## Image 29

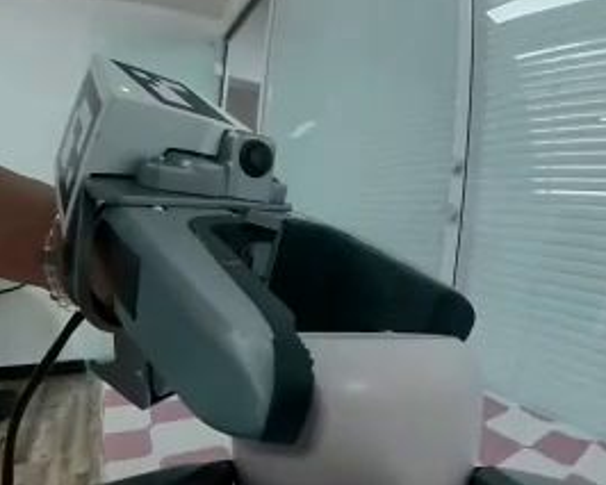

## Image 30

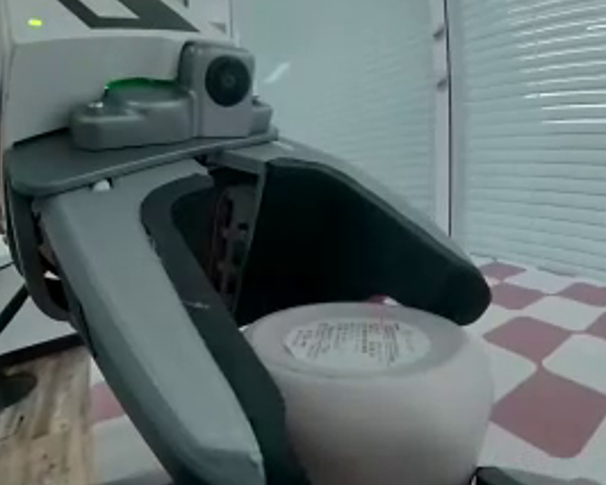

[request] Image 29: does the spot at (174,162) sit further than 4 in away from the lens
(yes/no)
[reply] yes
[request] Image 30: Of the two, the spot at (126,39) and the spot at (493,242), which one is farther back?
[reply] the spot at (493,242)
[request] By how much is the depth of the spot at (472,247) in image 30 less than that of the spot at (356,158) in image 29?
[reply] 14.8 in
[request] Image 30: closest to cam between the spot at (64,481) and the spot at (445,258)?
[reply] the spot at (445,258)
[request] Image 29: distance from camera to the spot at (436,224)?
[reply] 27.9 in
